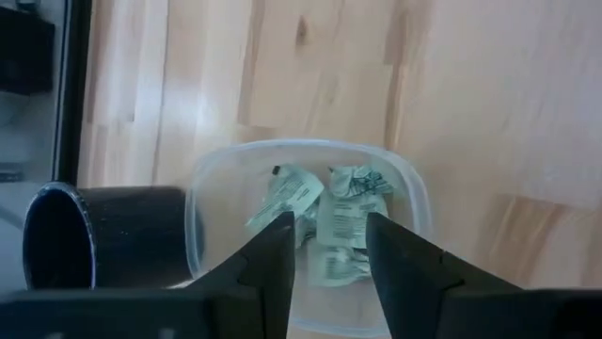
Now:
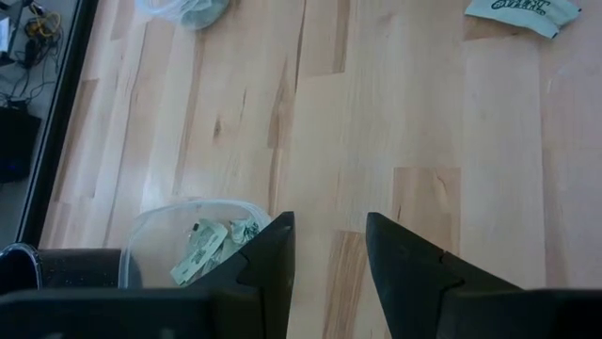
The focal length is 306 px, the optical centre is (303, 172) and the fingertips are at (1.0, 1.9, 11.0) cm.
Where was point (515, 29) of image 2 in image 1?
out of view
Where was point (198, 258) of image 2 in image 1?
[281, 213]
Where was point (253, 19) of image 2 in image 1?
out of view
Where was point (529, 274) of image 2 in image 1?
out of view
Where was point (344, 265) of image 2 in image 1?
[507, 239]
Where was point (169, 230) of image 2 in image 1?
[241, 174]
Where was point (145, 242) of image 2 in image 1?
[210, 189]
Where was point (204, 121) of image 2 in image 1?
[280, 21]
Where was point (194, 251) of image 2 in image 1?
[275, 204]
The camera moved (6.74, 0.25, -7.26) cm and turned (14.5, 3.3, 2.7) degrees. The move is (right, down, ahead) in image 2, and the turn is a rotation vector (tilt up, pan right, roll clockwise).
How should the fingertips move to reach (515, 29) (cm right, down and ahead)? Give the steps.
Same point in image 1: out of view, so can't triangulate
Estimated depth ≈ 20.0 cm
Right of the camera ≈ 14.0 cm
Down from the camera ≈ -9.5 cm
Offset = (right, down, depth) - fingertips = (14.0, -9.5, 20.0) - (1.0, 1.9, 11.0) = (13.0, -11.4, 9.0) cm
Between the fingers? no
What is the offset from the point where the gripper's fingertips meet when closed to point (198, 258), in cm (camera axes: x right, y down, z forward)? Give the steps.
Same point in image 1: (281, 213)
Lens distortion: small
Without the rotation = (281, 213) rotated by (-14.5, -3.3, -2.7) degrees = (265, 298)
Disparity in x = 265 - 198 = 67 px
Pixels from centre = 265 - 303 = -38 px
Depth = (focal length · move right - pixels from centre · move ahead) / disparity = (306 · 6.74 - (-38) · (-7.26)) / 67 = (2062.44 - 275.88) / 67 = 1786.56 / 67 = 26.7 cm
Right of the camera ≈ -9.3 cm
Down from the camera ≈ 7.5 cm
Offset = (right, down, depth) - fingertips = (-9.3, 7.5, 26.7) - (1.0, 1.9, 11.0) = (-10.3, 5.6, 15.7) cm
Between the fingers? no
